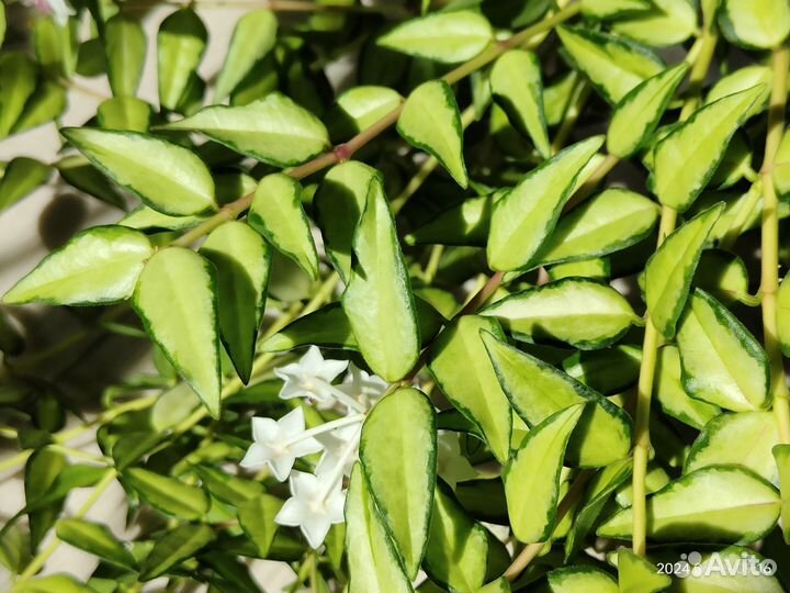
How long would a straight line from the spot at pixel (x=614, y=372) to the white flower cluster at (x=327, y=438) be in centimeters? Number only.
7.4
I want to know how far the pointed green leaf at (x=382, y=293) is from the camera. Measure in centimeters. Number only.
26.2
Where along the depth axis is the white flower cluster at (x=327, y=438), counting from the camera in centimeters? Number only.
30.4
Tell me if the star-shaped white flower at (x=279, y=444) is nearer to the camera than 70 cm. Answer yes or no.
Yes.
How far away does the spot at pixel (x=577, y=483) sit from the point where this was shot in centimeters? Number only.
29.2
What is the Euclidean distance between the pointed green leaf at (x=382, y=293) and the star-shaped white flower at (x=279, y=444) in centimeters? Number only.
5.9
